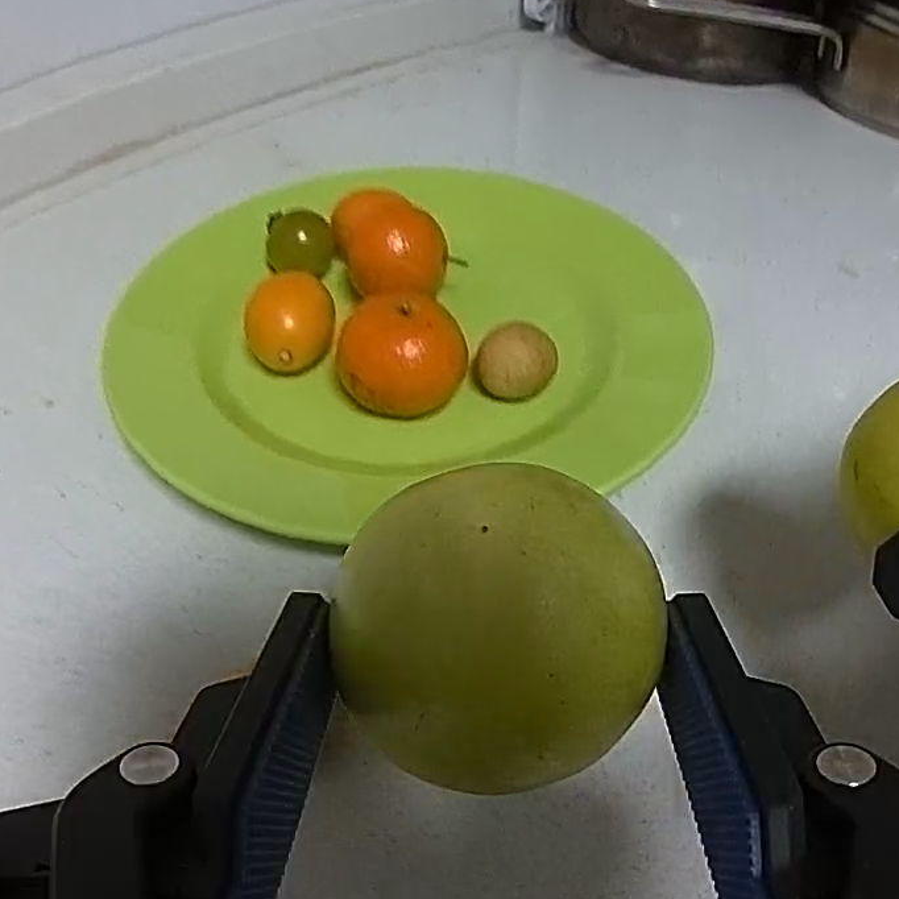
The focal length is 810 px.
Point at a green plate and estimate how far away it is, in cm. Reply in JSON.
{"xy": [612, 355], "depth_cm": 28.8}
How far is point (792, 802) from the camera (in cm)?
7.1
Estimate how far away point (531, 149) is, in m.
0.449
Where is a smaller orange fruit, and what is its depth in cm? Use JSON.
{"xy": [289, 324], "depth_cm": 26.4}
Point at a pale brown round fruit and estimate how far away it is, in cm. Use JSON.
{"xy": [516, 361], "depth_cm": 26.3}
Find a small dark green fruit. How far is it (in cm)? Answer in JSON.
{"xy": [298, 239], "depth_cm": 31.1}
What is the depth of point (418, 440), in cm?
26.0
